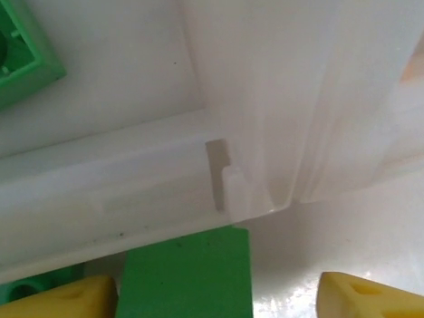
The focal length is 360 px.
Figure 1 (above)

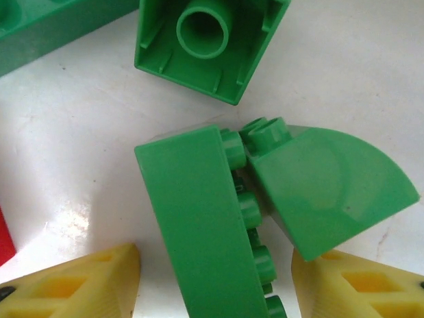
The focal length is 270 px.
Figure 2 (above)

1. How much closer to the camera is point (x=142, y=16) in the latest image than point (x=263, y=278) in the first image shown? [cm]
4.8 centimeters
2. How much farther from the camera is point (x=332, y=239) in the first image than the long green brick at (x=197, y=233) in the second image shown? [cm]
5.1 centimeters
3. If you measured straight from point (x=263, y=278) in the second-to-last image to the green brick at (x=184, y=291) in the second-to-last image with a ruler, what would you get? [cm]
approx. 3.8 centimeters
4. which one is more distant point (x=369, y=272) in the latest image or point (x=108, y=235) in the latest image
point (x=108, y=235) in the latest image
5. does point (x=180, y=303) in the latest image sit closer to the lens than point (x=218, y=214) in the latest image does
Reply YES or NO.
NO
